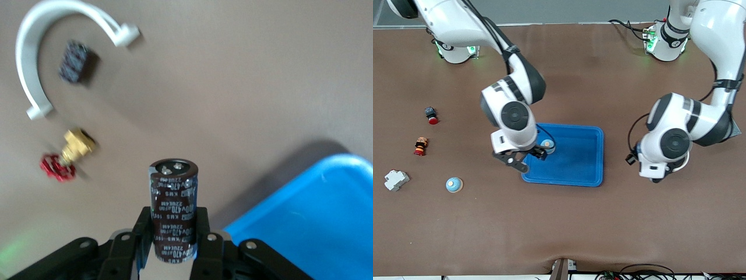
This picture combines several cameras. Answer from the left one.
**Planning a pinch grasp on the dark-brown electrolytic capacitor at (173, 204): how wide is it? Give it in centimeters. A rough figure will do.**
Around 3 centimeters, I'd say.

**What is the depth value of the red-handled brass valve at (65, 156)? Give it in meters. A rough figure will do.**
Roughly 0.32 meters.

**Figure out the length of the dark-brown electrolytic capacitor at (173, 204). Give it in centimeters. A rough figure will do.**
My estimate is 6 centimeters.

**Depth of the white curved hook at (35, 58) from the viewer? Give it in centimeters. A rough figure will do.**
Depth: 31 centimeters.

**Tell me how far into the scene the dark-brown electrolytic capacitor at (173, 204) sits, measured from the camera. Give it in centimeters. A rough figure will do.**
13 centimeters from the camera.

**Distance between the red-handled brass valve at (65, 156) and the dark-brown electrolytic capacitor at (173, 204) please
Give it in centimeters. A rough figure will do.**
I'd say 25 centimeters.

